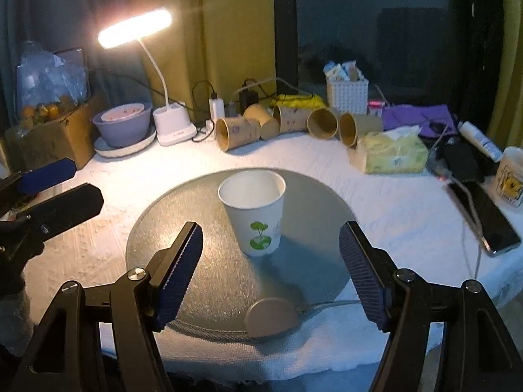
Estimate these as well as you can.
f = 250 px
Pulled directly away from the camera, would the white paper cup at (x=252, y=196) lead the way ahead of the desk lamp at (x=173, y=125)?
no
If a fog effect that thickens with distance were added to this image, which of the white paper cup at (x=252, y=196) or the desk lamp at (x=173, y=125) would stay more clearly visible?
the white paper cup
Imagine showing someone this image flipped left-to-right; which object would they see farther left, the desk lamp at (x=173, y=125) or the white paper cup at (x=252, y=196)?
the white paper cup
